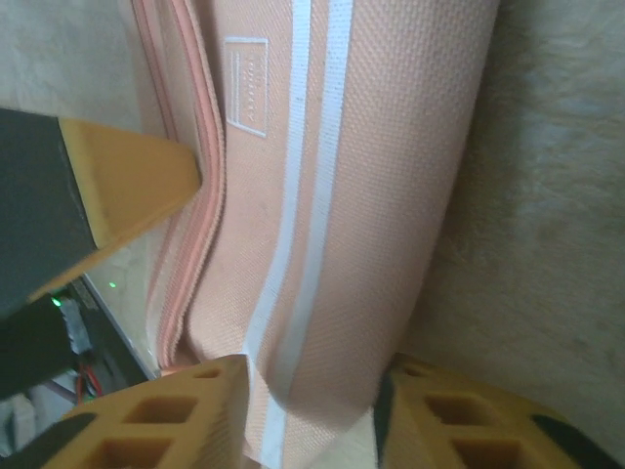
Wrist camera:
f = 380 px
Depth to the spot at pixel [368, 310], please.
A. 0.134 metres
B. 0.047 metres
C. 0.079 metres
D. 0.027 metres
C
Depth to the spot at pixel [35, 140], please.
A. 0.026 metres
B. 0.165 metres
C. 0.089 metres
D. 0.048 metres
C
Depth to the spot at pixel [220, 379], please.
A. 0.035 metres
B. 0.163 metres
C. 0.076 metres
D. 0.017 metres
C
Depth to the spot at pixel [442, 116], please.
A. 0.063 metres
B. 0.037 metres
A
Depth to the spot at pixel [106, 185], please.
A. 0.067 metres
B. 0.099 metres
B
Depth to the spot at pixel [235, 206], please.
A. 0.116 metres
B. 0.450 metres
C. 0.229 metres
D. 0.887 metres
A
